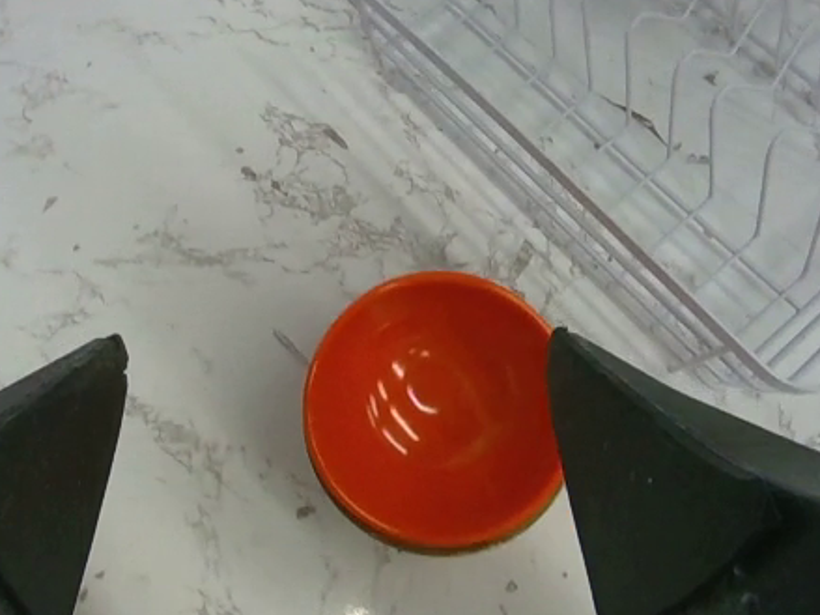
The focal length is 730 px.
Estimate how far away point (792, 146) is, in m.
0.424
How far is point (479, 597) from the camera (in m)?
0.363
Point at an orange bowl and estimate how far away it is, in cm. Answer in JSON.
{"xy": [434, 410], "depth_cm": 32.3}
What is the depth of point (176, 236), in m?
0.448
